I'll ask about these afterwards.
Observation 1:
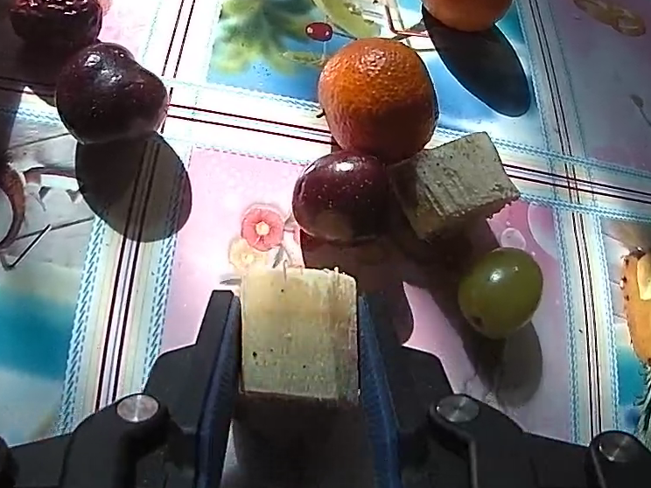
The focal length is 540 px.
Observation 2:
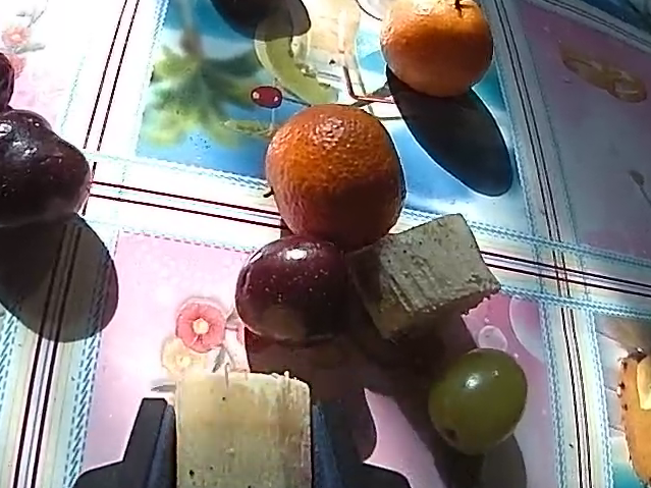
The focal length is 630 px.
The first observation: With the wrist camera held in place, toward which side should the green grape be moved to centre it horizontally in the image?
Left.
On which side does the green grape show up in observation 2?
Right.
